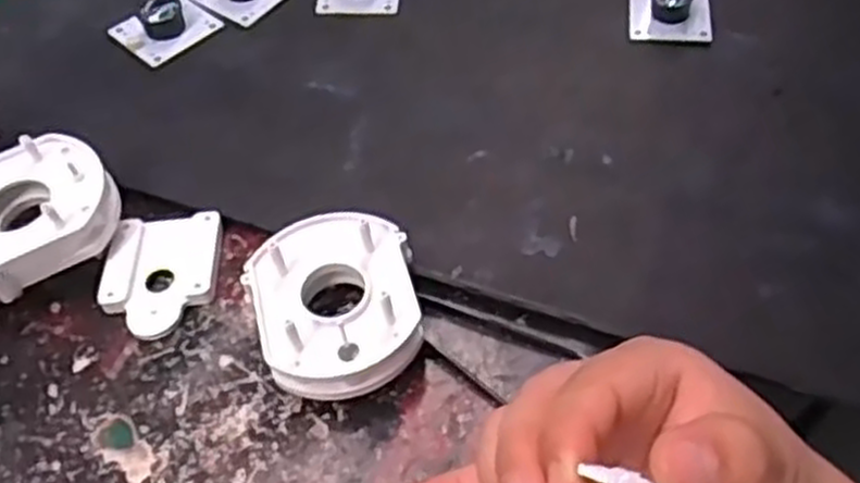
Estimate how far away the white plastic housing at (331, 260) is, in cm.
32.2
